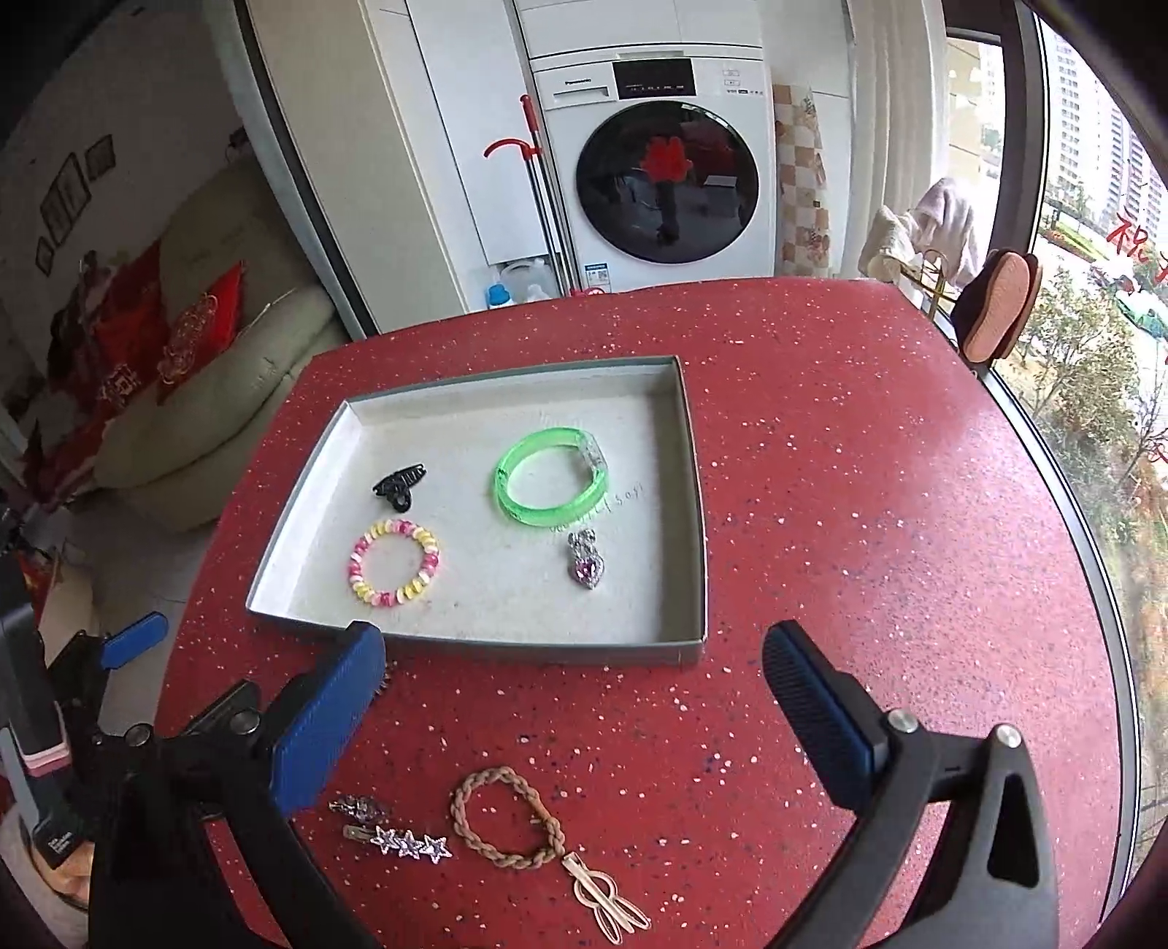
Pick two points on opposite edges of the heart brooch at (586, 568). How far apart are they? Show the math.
Actual size ≈ 3.4 cm
Edges: (575, 532), (593, 589)
Size in the image = sqrt((593 - 575)^2 + (589 - 532)^2) = 60 px
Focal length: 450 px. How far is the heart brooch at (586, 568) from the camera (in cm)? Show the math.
Distance from the camera = focal length * actual size / size in the image = 450 * 3.4 / 60 = 25.5 cm
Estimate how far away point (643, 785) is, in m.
0.181
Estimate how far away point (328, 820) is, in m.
0.184
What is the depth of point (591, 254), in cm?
115.3
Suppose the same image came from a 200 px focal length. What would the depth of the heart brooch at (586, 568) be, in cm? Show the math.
Distance from the camera = focal length * actual size / size in the image = 200 * 3.4 / 60 = 11.3 cm
